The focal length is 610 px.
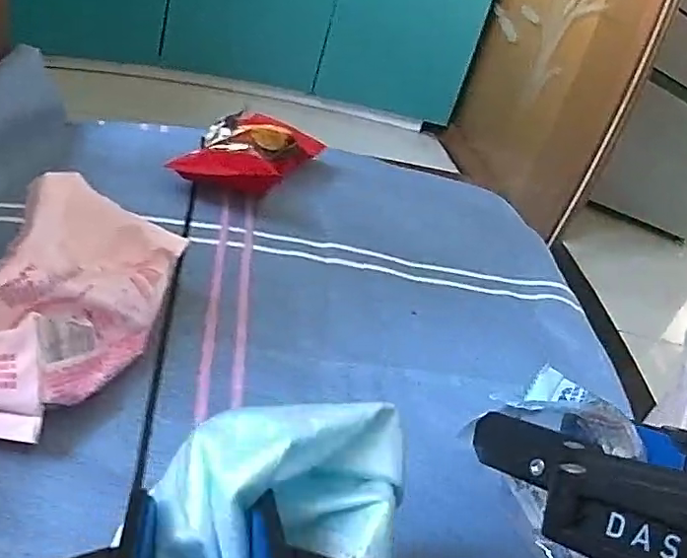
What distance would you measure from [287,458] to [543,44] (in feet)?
4.90

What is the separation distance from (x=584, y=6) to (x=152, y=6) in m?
1.05

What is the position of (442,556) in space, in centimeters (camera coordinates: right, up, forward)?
(4.3, -10.5, 21.7)

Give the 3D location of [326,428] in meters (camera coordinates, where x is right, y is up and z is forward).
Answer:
(-0.003, -0.030, 0.119)

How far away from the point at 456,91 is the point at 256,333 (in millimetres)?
1605

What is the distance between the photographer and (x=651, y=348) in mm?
1363

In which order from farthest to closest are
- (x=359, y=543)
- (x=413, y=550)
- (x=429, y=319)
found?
(x=429, y=319), (x=413, y=550), (x=359, y=543)

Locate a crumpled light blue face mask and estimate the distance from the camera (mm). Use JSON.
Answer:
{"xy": [302, 473], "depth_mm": 117}

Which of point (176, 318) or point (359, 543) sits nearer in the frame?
point (359, 543)

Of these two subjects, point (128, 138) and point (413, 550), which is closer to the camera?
point (413, 550)

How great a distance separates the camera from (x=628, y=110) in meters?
1.10

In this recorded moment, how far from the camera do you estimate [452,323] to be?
33.4 cm

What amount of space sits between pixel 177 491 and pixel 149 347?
0.507ft

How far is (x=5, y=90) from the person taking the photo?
0.32m

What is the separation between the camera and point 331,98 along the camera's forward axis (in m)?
1.68

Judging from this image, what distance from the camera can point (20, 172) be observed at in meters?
0.33

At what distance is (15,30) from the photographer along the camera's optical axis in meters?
1.34

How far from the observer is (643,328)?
1.42 m
